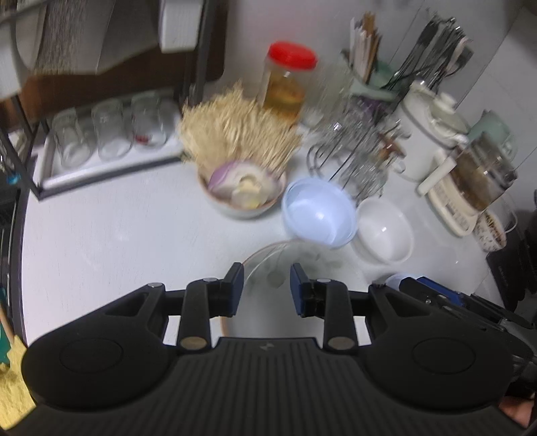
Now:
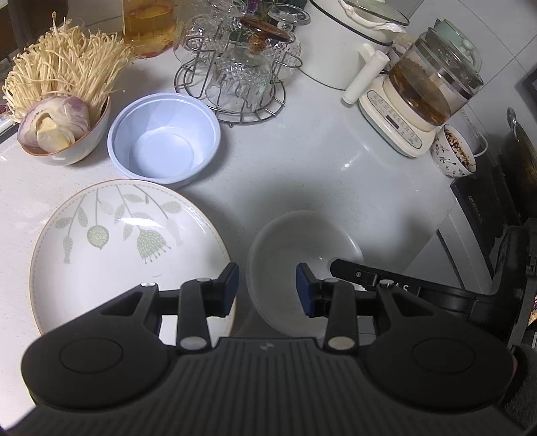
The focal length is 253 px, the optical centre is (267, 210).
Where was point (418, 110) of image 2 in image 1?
[468, 199]
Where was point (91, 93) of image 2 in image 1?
[274, 167]
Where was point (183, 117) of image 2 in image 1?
[325, 198]
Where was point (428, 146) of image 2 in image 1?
[472, 227]
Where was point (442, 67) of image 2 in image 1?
[489, 166]
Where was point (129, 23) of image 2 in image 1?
[270, 100]
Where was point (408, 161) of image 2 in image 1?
[457, 240]
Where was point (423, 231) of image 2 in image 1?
[465, 292]
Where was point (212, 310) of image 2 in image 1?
on the gripper
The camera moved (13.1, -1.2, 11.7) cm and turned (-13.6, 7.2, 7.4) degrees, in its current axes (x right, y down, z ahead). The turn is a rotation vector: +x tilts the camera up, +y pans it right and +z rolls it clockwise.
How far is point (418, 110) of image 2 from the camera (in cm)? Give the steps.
Same point in image 1: (468, 199)
Lens distortion: too large to triangulate
Depth by eye ≈ 37.8 cm
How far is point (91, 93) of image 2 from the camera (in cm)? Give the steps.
Same point in image 1: (274, 167)
Lens distortion: too large to triangulate
Depth by eye ≈ 18.3 cm
